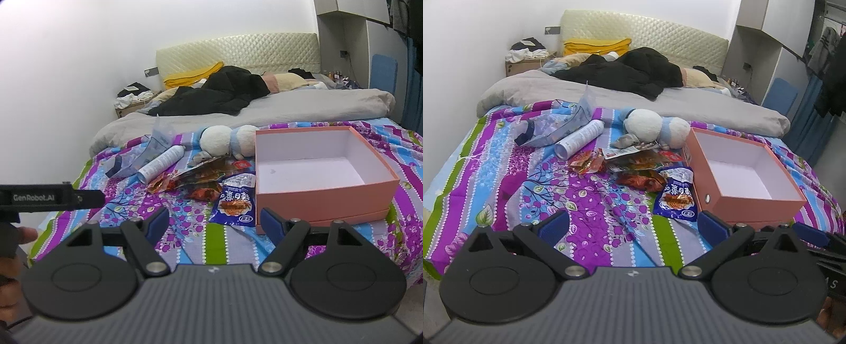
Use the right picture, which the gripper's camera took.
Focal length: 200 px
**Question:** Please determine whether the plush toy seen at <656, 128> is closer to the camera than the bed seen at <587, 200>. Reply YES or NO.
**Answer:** NO

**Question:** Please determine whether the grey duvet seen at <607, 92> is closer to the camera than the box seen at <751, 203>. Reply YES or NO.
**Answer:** NO

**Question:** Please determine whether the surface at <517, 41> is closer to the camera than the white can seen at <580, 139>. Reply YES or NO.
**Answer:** NO

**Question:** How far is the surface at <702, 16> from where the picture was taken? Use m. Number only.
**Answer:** 1.622

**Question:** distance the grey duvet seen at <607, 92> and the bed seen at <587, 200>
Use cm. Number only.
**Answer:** 58.9

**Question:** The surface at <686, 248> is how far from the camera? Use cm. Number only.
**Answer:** 40.2

